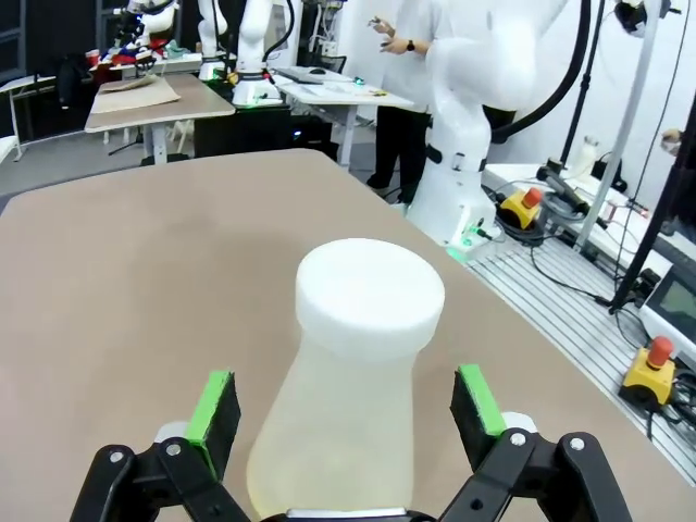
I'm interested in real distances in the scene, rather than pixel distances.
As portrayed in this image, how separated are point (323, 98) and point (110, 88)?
1172 mm

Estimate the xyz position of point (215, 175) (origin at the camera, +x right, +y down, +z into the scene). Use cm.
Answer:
(-21.1, -15.0, 59.8)

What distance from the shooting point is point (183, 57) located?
9.661 feet

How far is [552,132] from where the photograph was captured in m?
2.262

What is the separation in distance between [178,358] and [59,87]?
364.4 cm

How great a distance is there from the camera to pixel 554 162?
105.7cm

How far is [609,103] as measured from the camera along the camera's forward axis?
1.907 metres

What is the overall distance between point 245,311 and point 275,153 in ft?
1.421

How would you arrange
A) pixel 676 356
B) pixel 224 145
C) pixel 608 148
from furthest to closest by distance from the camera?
pixel 608 148, pixel 224 145, pixel 676 356

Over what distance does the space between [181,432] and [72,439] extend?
0.202m

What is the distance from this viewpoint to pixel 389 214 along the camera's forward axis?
55.0 cm

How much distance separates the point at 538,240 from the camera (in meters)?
0.838

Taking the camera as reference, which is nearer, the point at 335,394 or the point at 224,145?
the point at 335,394

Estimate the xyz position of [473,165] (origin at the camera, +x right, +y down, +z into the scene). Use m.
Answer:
(0.227, -0.185, 0.666)

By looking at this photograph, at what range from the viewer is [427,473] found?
243 mm

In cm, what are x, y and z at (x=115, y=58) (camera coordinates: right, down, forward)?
(-202.3, -184.3, 267.1)

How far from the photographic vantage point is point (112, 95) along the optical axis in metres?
1.551

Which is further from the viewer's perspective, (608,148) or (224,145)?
(608,148)

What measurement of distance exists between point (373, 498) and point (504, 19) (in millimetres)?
670

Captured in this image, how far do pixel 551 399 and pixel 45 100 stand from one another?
4476mm

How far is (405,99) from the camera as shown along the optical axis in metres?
1.925

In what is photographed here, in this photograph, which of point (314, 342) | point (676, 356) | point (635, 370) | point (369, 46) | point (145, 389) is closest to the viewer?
point (314, 342)

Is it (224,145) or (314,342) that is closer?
(314,342)
